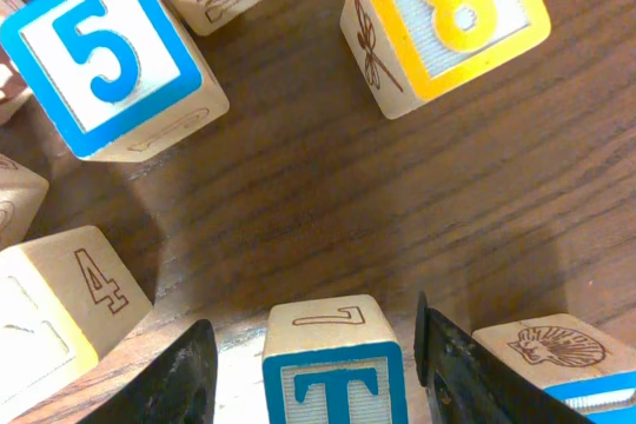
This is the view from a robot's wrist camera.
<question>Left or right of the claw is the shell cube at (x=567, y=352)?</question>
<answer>Right, I think.</answer>
